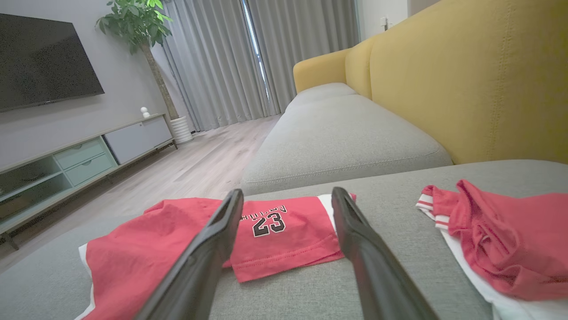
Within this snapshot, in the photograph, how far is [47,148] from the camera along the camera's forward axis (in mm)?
1821

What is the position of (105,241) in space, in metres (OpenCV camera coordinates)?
(-0.234, 0.083, 0.280)

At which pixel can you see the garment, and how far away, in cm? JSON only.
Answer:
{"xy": [284, 240], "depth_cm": 23.9}

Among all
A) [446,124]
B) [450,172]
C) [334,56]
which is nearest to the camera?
[450,172]

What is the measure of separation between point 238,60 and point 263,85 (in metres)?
0.521

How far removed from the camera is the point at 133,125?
91.15 inches

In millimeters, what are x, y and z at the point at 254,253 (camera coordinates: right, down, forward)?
(-31, 79, 229)

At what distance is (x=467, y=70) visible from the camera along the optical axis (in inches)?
17.57

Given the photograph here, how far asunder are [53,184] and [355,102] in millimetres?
2355

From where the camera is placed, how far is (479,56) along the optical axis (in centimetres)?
41.1

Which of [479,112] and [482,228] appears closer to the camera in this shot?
[482,228]

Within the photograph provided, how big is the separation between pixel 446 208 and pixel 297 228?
16.2 cm

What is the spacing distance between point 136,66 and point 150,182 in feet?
6.380

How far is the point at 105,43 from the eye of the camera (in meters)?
2.461

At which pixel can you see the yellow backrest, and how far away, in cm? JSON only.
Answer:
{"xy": [466, 80], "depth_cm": 45.5}

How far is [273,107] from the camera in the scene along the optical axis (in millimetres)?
3591

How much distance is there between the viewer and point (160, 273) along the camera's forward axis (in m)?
0.216

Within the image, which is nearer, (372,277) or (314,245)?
(372,277)

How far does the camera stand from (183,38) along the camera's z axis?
10.841ft
